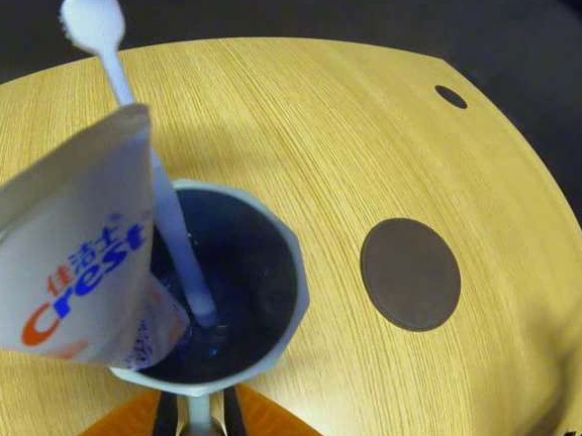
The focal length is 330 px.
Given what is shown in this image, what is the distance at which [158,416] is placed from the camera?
0.092m

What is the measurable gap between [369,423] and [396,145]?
30.8 centimetres

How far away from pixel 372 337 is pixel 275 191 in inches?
6.08

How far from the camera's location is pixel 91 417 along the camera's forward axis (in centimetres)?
14.4

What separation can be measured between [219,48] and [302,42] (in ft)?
0.408

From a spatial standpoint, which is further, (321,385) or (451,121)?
(451,121)

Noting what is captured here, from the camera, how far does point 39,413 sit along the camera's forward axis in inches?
5.17

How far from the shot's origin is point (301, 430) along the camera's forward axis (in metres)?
0.095

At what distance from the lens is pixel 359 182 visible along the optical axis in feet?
0.996

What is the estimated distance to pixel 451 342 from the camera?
0.250m

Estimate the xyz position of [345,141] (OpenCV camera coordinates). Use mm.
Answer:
(59, -89, 326)

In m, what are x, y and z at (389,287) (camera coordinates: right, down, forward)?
(0.084, 0.061, 0.256)

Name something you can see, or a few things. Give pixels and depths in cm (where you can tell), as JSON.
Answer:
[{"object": "coaster", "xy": [409, 274], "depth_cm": 26.8}, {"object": "cup", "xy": [229, 290]}, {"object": "toothbrush", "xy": [171, 214]}]

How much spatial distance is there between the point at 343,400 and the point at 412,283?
124 mm

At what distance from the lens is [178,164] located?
26.3 cm

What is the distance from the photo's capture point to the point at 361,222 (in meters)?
0.281

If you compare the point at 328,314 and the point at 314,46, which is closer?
the point at 328,314
